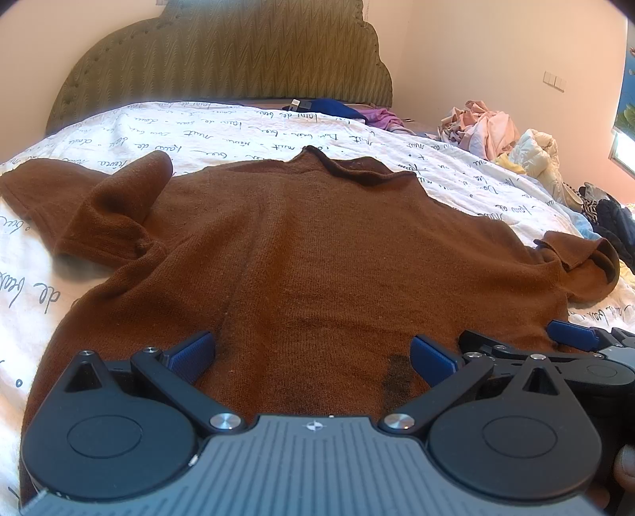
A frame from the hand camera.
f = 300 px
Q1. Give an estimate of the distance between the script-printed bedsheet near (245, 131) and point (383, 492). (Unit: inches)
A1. About 19.4 inches.

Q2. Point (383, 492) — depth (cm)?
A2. About 4.0 centimeters.

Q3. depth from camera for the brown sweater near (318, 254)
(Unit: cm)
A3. About 21.6 centimeters.

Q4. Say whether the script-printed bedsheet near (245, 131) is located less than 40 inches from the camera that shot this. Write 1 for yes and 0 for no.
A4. 1

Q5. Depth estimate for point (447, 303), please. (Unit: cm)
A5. About 20.1 centimeters.

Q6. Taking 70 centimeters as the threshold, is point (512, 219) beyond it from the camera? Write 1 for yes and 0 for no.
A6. 0

